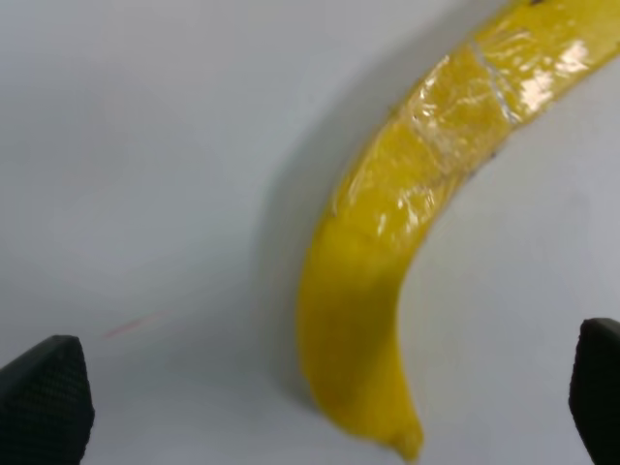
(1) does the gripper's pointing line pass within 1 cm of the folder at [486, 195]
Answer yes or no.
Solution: can't see any folder
